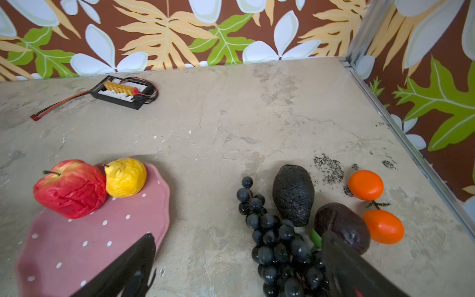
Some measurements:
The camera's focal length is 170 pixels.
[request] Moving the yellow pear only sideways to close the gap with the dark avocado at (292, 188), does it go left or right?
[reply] Right.
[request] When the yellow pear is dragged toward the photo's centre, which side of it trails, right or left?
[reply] Left.
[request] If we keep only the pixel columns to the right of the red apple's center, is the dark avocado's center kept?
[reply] Yes.
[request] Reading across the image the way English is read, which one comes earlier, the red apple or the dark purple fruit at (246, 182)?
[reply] The red apple.
